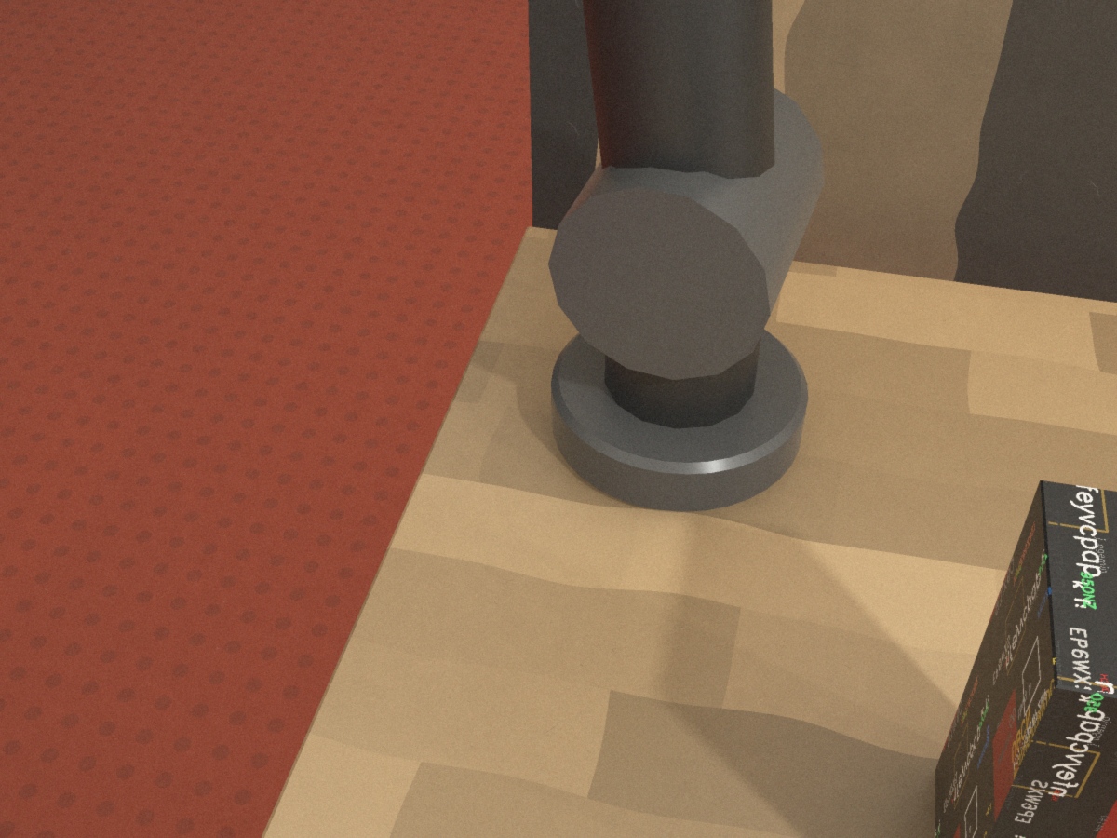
Tell me how much more distant point (553, 376) is than point (711, 208).
A: 26 centimetres
B: 15 centimetres
B
camera to point (594, 441) distance pls
A: 31 centimetres
B: 15 centimetres
C: 64 centimetres
D: 135 centimetres
C
Length of the straight line joining point (1112, 641) and point (346, 110)?
A: 248 centimetres
B: 425 centimetres
A
Which has the larger distance to the camera, point (346, 110) or point (1112, 641)?
A: point (346, 110)
B: point (1112, 641)
A
Report the depth value at point (652, 482).
A: 64 centimetres
B: 118 centimetres
A
At what distance from the camera does point (617, 174) appear?
A: 56 centimetres
B: 99 centimetres
A
